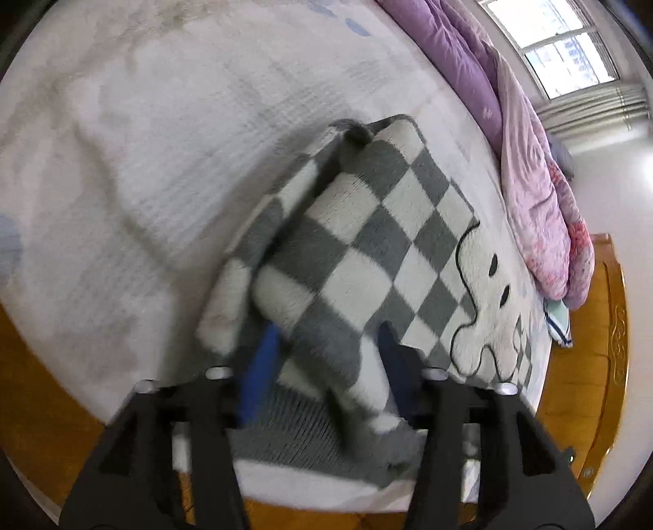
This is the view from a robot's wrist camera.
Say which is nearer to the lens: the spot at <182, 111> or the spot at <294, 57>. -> The spot at <182, 111>
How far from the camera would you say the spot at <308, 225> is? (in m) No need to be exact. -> 0.16 m
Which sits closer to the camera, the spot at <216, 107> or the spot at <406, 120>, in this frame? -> The spot at <216, 107>
